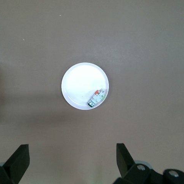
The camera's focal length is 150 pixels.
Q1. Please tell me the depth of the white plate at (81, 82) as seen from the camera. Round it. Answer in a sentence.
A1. It's about 23 inches away.

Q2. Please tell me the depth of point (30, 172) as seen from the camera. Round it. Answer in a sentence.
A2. It's about 25 inches away.

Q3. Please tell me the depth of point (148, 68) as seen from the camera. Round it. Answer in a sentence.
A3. It's about 24 inches away.

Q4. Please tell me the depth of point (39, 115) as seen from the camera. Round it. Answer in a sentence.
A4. It's about 24 inches away.

